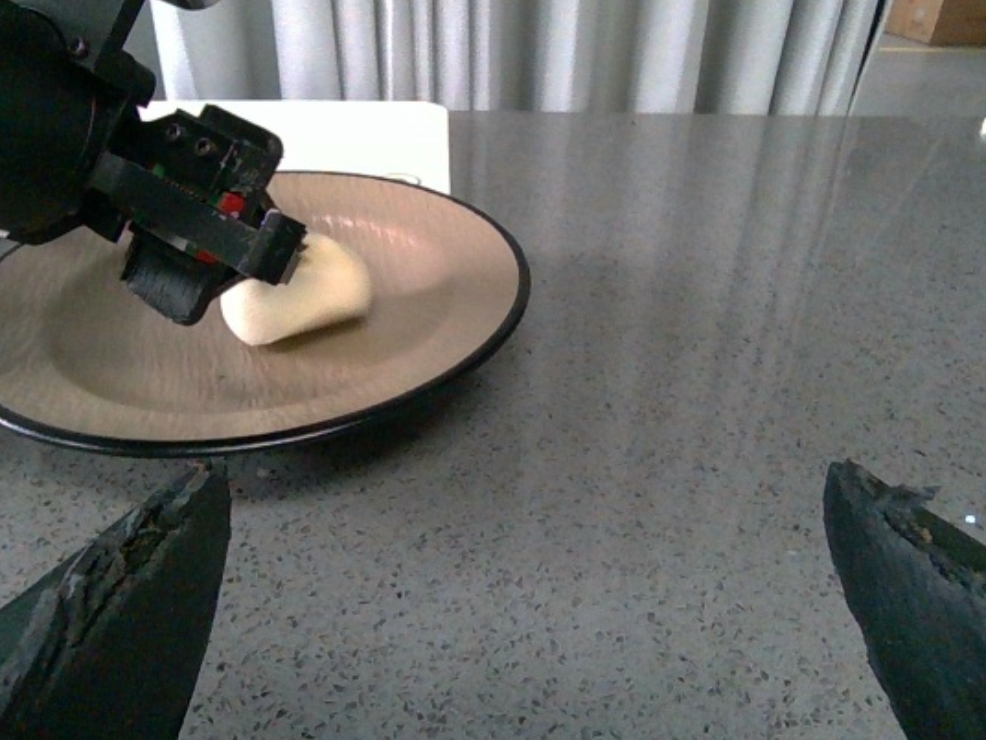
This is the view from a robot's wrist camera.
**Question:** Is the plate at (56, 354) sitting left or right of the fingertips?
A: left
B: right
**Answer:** A: left

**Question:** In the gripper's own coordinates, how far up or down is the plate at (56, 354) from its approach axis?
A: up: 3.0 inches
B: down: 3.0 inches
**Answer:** B: down: 3.0 inches

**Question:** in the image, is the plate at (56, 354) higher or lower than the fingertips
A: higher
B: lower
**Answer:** A: higher

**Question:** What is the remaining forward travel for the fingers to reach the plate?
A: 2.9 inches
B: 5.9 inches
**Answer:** B: 5.9 inches

